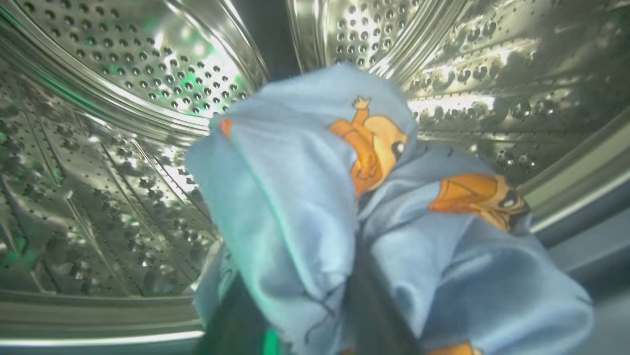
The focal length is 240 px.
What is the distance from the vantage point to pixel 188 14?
239 millimetres

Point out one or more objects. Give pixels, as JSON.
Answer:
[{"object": "clothes", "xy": [315, 197]}]

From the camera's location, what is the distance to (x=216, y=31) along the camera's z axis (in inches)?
9.84
